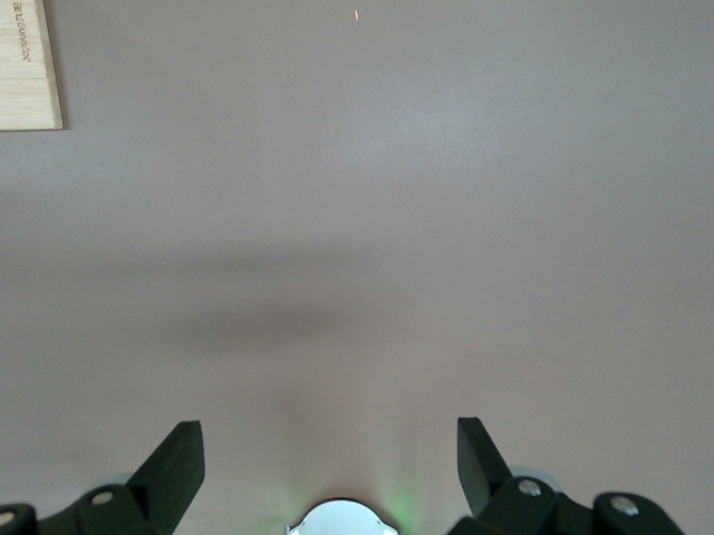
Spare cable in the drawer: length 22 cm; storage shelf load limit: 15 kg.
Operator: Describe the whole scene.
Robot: A mostly bare grey surface is seen from above, with soft shadows and a faint glare across it. Black gripper parts reach in from the bottom on both sides, with a rounded white part between them and a faint green glow nearby. A corner of a pale wooden piece with lettering on it shows at the top left.
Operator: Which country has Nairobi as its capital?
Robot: Kenya
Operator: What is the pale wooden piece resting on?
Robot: A plain grey surface
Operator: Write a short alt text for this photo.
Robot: A black gripper over a nearly empty grey surface with the corner of a pale wooden piece in view.
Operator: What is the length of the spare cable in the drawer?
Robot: The spare cable is 22 cm long.
Operator: Estimate the distance between the camera and the bamboo cutting board at (28, 61).
Robot: roughly 0.583 m
